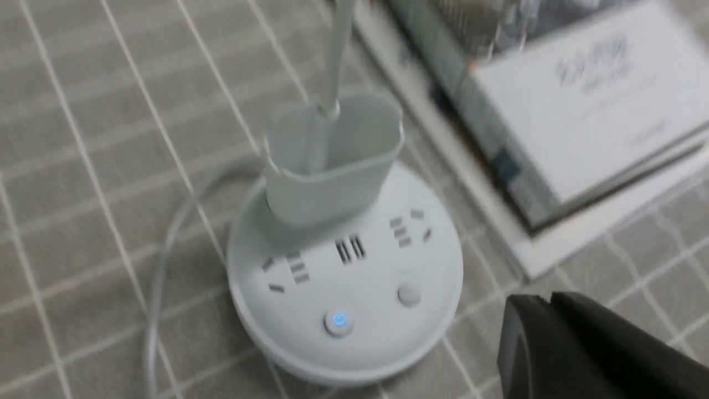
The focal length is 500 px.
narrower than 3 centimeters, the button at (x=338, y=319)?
yes
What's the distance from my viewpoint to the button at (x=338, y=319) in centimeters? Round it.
28
